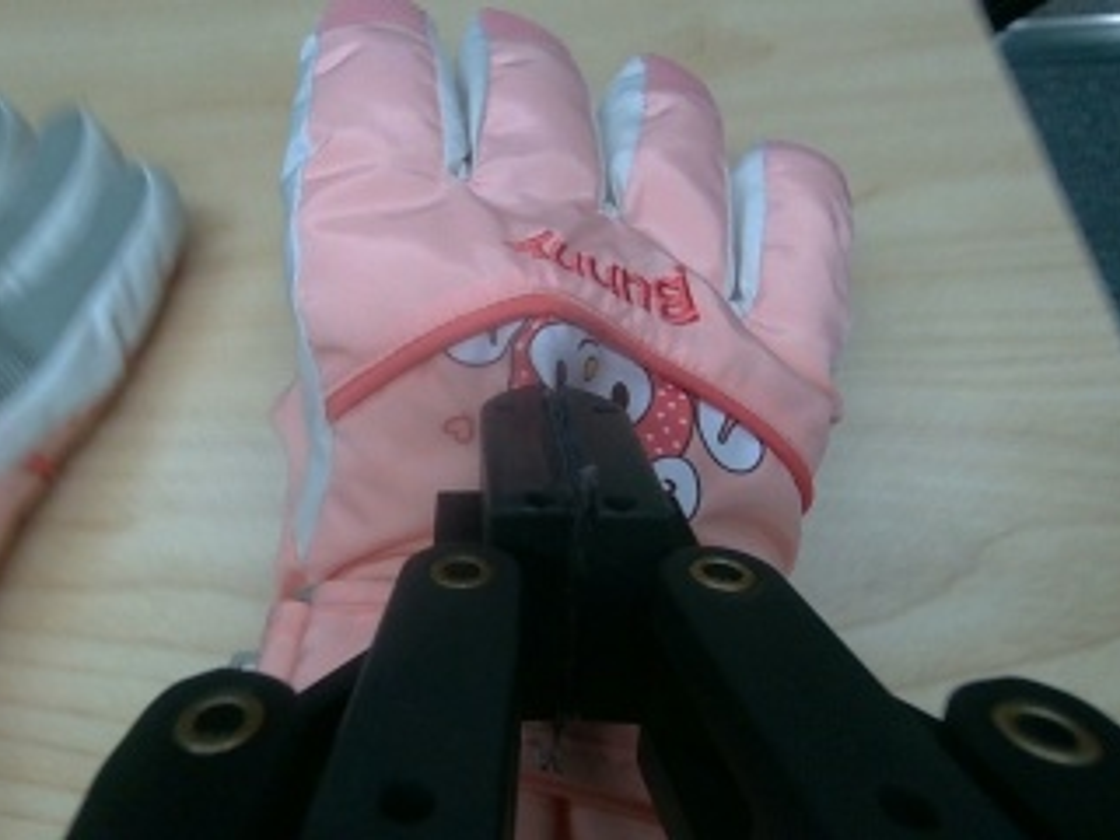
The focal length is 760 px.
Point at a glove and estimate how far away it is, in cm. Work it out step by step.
Pixel: (530, 246)
Opposite edges: (297, 340), (832, 366)
Apparent size = sqrt((832 - 297)**2 + (366 - 340)**2) = 536 px
Real size ~ 9.3 cm
Distance = focal length * real size / apparent size = 760 * 9.3 / 536 = 13.2 cm
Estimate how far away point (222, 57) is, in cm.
26.9
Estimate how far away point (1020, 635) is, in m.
0.142
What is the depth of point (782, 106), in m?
0.219
